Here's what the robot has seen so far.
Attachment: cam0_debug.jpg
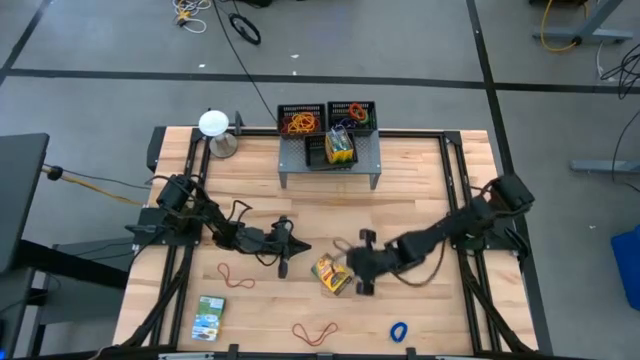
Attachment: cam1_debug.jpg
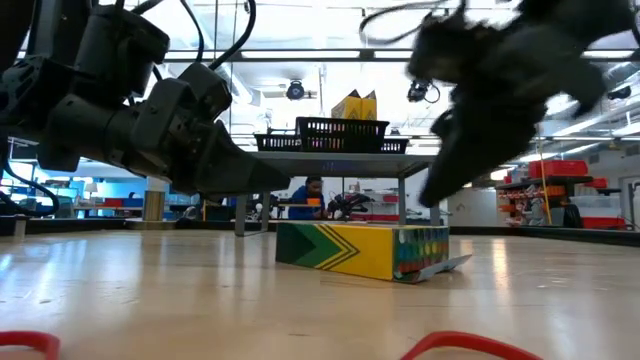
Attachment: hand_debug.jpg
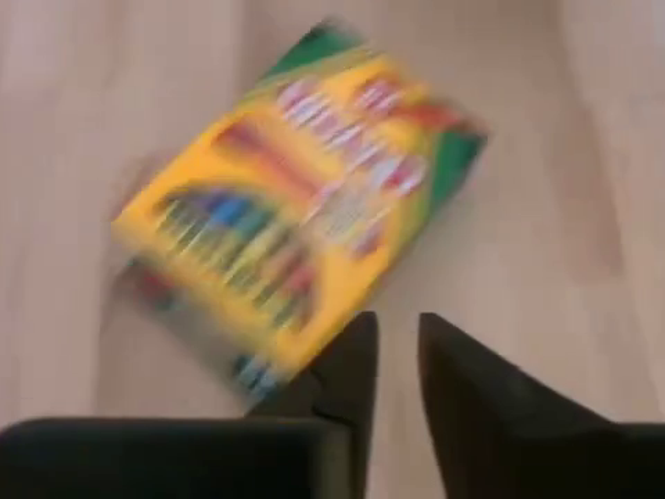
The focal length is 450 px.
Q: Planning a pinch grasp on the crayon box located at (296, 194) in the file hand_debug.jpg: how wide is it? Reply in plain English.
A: A gripper closing on the crayon box located at (296, 194) in the file hand_debug.jpg needs an opening of about 73 mm.
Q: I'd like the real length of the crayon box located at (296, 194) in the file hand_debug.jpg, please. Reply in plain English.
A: The span of the crayon box located at (296, 194) in the file hand_debug.jpg along its longest direction is 118 mm.
